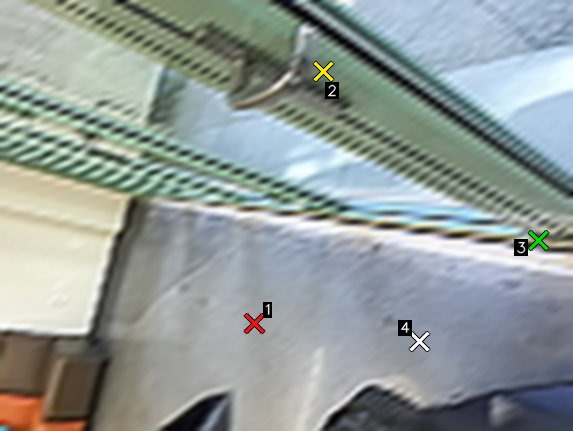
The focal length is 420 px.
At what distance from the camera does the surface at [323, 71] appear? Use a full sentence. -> The surface at [323, 71] is at a depth of 0.45 m.
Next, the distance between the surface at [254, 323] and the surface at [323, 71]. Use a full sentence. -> The surface at [323, 71] lies at a distance from the surface at [254, 323] of about 2.03 m.
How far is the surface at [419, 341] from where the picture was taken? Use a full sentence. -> In this image, the depth of the surface at [419, 341] is roughly 1.41 m.
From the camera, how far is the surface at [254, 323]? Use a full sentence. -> The surface at [254, 323] has a depth from the camera of 2.32 m.
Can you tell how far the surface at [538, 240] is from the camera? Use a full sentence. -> The depth of the surface at [538, 240] is 1.16 m.
